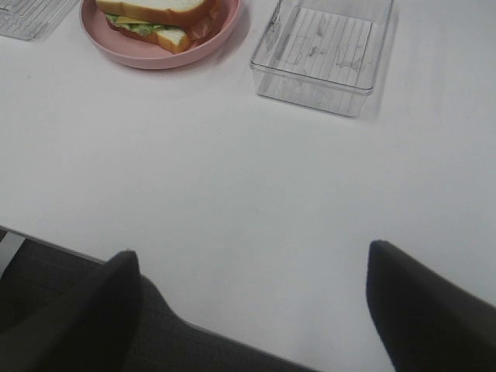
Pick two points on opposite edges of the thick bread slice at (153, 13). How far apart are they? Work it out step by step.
Physical size ≈ 12.9 cm
Edges: (104, 13), (208, 13)
Size in pixels = 208 − 104 = 104 px
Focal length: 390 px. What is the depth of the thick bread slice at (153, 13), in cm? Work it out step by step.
Distance = focal length × physical size / size in pixels = 390 × 12.9 / 104 = 48.4 cm
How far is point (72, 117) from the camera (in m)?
0.441
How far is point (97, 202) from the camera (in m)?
0.383
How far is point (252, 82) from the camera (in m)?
0.466
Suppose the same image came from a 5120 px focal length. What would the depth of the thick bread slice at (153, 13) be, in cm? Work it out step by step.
Distance = focal length × physical size / size in pixels = 5120 × 12.9 / 104 = 635.1 cm
